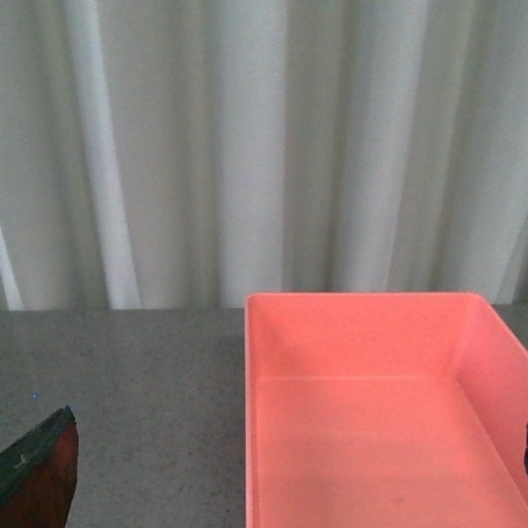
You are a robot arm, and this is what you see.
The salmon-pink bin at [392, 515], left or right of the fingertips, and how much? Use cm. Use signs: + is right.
10.6
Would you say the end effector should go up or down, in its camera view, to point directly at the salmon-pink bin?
down
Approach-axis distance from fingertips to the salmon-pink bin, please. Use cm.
21.0
